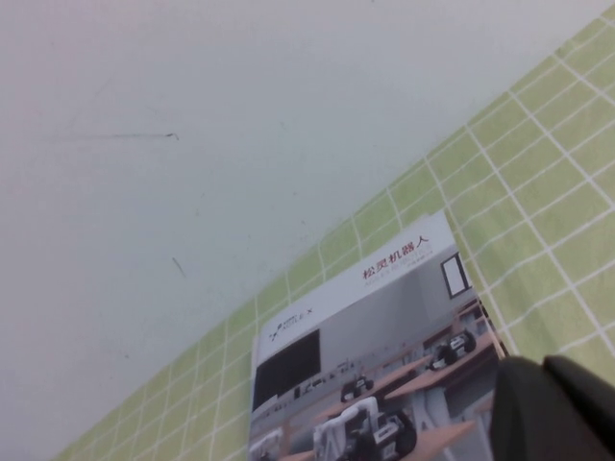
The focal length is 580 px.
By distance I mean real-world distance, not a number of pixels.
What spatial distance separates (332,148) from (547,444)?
0.512 meters

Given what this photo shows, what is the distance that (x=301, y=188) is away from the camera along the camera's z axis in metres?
0.605

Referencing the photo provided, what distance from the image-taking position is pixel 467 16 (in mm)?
522

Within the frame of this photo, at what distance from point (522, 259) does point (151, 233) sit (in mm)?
374

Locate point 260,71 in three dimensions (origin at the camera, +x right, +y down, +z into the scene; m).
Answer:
(-0.039, -0.154, 0.524)

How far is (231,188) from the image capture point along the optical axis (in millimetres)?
594

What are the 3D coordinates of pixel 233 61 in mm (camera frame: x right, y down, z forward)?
(-62, -159, 515)

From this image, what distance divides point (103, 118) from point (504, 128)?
0.361m

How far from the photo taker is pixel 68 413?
0.761 meters

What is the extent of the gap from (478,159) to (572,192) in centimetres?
11.5

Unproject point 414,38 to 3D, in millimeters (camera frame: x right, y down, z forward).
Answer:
(99, -183, 526)

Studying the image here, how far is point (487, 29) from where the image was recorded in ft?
1.742

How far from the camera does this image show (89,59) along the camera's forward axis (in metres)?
0.497

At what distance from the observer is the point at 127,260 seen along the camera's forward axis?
63.1 cm

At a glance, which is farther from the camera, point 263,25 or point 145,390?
point 145,390

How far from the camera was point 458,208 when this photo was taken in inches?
19.51

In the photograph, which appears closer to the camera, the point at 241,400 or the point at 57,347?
the point at 241,400

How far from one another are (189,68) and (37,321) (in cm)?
34.8

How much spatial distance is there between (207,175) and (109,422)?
0.331 m

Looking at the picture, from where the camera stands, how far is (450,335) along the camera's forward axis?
1.315 ft
